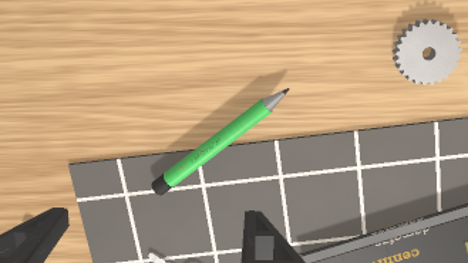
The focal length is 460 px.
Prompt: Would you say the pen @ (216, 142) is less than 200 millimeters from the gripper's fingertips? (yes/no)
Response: yes

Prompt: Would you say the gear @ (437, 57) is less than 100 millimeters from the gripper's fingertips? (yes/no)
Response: no

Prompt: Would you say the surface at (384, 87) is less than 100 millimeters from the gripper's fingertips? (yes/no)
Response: no

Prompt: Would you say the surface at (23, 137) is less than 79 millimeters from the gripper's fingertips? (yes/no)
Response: no

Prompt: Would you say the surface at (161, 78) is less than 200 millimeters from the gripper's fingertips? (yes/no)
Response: yes

